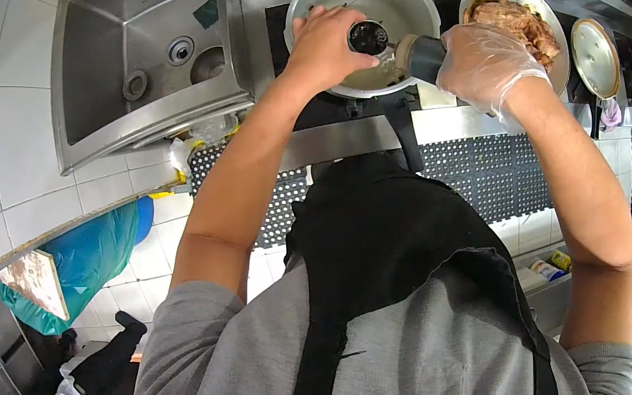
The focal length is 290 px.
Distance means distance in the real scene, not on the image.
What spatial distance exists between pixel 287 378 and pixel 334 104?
0.542 metres

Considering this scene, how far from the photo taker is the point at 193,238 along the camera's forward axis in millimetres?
329

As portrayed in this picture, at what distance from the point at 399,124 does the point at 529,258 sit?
158.9 cm

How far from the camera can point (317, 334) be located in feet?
0.651

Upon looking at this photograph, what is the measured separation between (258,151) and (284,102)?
2.65 inches

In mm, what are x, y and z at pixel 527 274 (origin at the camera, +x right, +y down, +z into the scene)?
(1203, 424, 1319)

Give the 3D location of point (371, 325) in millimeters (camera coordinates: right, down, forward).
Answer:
(41, 98, 207)

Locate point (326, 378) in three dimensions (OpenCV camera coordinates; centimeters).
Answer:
(0.3, 12.0, 16.9)

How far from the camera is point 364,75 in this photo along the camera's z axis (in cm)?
53.7

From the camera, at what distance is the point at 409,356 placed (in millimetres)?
185

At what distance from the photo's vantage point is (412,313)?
22.5cm

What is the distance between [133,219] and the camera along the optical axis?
121.3cm

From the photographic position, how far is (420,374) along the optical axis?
0.549 feet

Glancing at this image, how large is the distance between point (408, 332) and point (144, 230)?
1.572 metres

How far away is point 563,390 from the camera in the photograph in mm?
135

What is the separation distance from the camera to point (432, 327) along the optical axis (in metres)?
0.203

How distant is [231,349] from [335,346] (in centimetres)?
8.0
